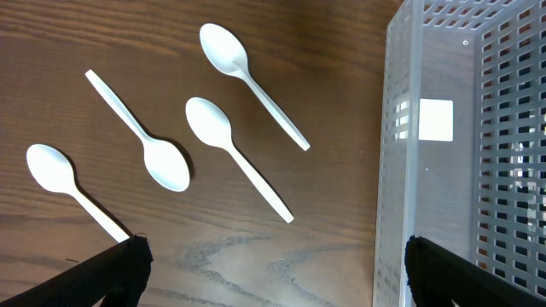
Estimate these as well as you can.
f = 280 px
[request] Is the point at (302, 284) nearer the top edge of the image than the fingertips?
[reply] No.
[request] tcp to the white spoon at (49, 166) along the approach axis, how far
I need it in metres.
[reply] About 0.182 m along the axis.
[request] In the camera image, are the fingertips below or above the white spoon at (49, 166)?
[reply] In the camera image, the fingertips are below the white spoon at (49, 166).
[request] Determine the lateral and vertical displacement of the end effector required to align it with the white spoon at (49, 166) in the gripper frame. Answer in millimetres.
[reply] Aligning the claw with the white spoon at (49, 166) in the end effector's frame takes 237 mm to the left and 67 mm down.
